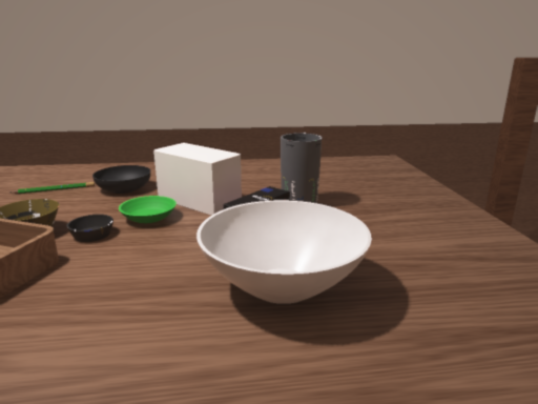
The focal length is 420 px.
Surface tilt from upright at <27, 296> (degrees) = 90 degrees
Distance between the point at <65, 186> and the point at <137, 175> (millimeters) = 117 mm
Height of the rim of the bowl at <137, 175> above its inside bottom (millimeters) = 27 mm
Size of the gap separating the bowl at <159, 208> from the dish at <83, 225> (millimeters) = 14 mm
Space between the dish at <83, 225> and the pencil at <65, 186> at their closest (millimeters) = 179 mm
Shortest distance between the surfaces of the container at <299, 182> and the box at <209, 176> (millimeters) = 59 mm
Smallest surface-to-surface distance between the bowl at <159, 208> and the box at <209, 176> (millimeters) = 21 mm
